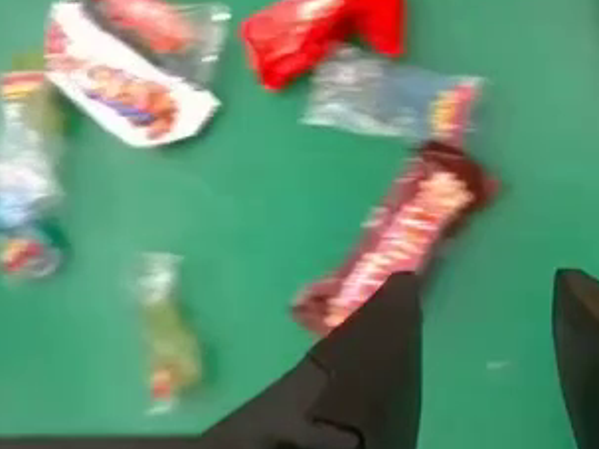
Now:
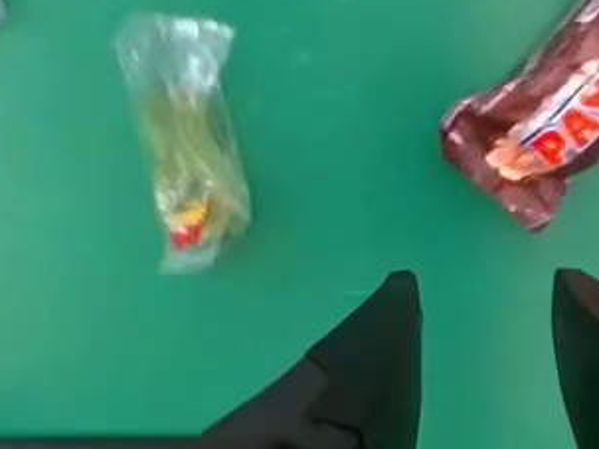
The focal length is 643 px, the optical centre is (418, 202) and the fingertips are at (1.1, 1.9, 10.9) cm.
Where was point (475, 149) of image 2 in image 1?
[316, 316]
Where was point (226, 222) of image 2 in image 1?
[183, 379]
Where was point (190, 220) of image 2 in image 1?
[162, 380]
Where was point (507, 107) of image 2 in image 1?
[327, 287]
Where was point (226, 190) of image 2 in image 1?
[183, 359]
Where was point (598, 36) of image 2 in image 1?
[378, 235]
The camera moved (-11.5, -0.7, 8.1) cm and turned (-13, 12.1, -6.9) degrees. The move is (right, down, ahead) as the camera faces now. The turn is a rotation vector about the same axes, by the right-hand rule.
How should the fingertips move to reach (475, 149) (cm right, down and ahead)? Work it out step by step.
Same point in image 1: (316, 316)
Lens distortion: small
Corrected for the turn = (316, 316) rotated by (13, -12.1, 6.9) degrees = (167, 149)
Disparity in x = 167 − 475 = -308 px
Pixels from centre = 167 − 418 = -251 px
Depth = (focal length × move right − pixels from centre × move ahead) / disparity = (643 × (-11.5) − (-251) × 8.1) / (-308) = (-7394.5 − (-2033.1)) / (-308) = -5361.4 / (-308) = 17.4 cm
Right of the camera = (x − centre x) × depth / focal length = (475 − 418) × 17.4 / 643 = 1.5 cm
Down from the camera = (y − centre y) × depth / focal length = (149 − 202) × 17.4 / 643 = -1.4 cm
From the fingertips = (right, down, depth) − fingertips = (1.5, -1.4, 17.4) − (1.1, 1.9, 10.9) = (0.4, -3.3, 6.5) cm
Would closing now pinch that exact spot? no
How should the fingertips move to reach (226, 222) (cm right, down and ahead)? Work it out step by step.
Same point in image 1: (183, 379)
Lens distortion: small
Corrected for the turn = (183, 379) rotated by (13, -12.1, 6.9) degrees = (12, 200)
Disparity in x = 12 − 226 = -214 px
Pixels from centre = 12 − 418 = -406 px
Depth = (focal length × move right − pixels from centre × move ahead) / disparity = (643 × (-11.5) − (-406) × 8.1) / (-214) = (-7394.5 − (-3288.6)) / (-214) = -4105.9 / (-214) = 19.2 cm
Right of the camera = (x − centre x) × depth / focal length = (226 − 418) × 19.2 / 643 = -5.7 cm
Down from the camera = (y − centre y) × depth / focal length = (222 − 202) × 19.2 / 643 = 0.6 cm
From the fingertips = (right, down, depth) − fingertips = (-5.7, 0.6, 19.2) − (1.1, 1.9, 10.9) = (-6.8, -1.3, 8.3) cm
Would closing now pinch that exact spot? no
